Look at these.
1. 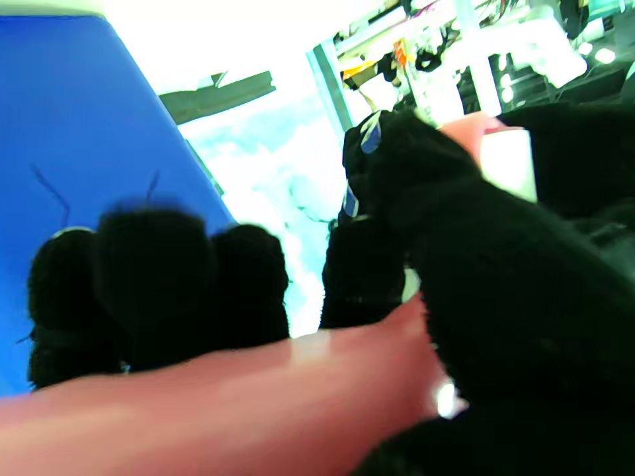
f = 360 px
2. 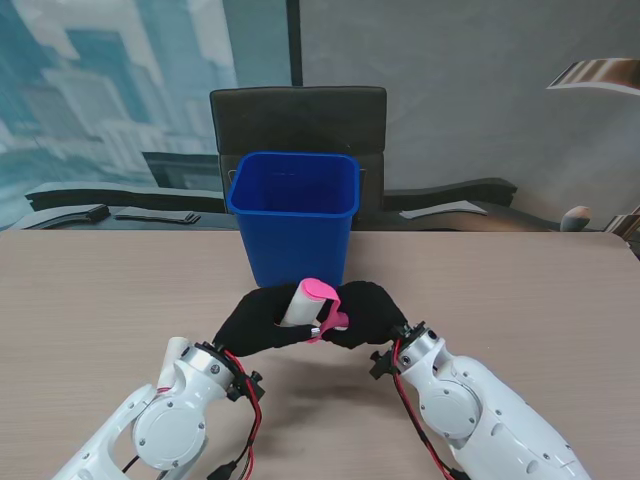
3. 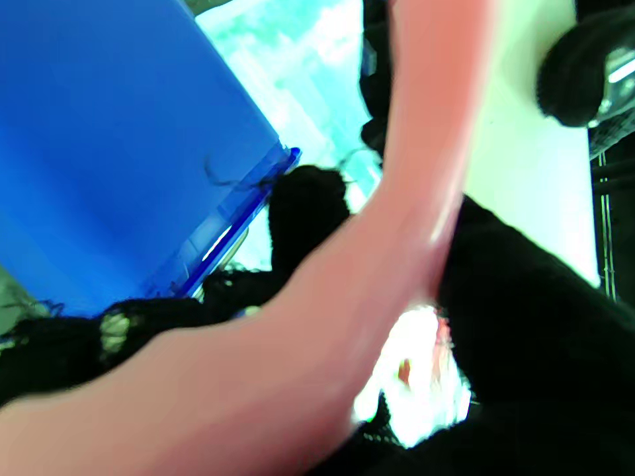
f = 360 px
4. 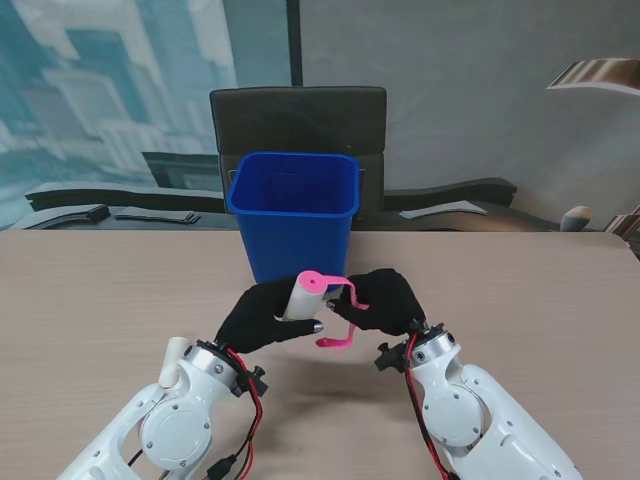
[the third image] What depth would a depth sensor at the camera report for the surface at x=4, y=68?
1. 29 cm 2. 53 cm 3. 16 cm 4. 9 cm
3
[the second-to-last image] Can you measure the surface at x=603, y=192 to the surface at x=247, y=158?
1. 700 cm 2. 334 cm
2
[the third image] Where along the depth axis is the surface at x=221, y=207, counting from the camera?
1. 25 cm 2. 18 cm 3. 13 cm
1
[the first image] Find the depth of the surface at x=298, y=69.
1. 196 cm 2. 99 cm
2
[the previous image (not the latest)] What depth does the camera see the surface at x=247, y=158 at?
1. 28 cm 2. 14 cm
1
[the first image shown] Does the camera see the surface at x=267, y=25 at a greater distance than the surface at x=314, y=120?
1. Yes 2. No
2
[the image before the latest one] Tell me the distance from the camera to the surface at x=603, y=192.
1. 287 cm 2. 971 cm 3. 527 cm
1
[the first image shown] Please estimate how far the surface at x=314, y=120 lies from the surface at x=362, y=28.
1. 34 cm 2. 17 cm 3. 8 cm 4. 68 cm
1
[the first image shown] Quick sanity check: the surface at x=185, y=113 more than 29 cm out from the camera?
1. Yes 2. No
1
